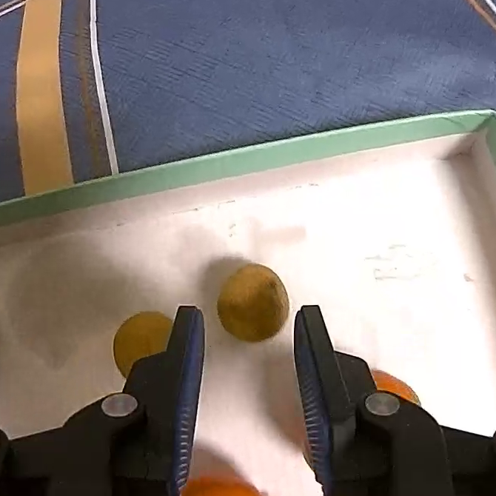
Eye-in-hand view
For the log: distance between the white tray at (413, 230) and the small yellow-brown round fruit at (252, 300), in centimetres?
6.5

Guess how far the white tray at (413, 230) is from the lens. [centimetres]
15.9

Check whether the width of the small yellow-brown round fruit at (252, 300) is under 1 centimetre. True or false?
false

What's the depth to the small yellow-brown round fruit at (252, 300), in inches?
5.6

